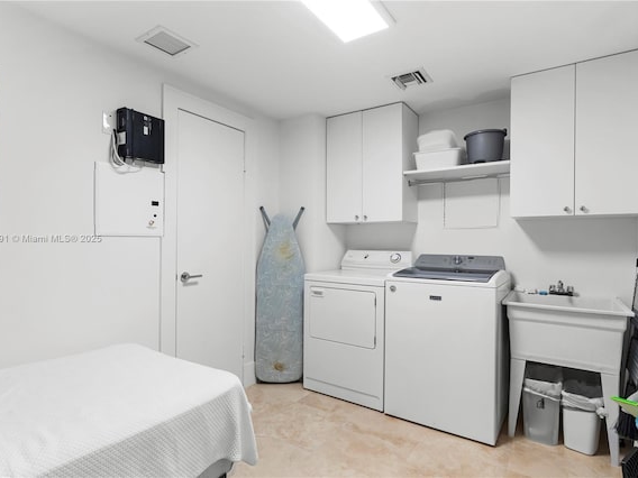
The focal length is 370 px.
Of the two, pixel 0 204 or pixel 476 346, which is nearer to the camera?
pixel 0 204

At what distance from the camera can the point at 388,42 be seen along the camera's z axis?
7.18ft

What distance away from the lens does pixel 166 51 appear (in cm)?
232

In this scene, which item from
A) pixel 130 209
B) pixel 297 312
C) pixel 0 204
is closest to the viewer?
pixel 0 204

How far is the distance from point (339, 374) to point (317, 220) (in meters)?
1.34

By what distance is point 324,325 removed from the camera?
311 cm

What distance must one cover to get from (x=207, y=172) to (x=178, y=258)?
27.9 inches

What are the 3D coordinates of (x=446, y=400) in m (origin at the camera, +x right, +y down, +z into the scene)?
(0.85, 1.08, 2.50)

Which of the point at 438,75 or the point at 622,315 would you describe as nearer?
the point at 622,315

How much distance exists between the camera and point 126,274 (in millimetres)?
2348

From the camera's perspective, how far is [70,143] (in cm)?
208

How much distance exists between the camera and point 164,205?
2.57 meters

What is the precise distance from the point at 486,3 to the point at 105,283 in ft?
8.47

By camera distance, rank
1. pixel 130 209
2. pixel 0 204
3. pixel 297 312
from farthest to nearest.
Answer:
pixel 297 312 > pixel 130 209 > pixel 0 204

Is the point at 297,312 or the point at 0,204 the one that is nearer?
the point at 0,204

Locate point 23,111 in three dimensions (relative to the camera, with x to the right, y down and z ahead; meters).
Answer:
(-1.51, -0.65, 1.90)

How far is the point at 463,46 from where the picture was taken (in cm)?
223

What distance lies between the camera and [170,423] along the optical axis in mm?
1400

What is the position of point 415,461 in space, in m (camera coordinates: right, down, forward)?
(0.56, 1.30, 2.18)

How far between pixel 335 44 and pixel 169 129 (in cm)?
127

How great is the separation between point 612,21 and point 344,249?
2560mm

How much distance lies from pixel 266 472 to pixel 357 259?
2005mm

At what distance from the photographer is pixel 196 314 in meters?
2.80
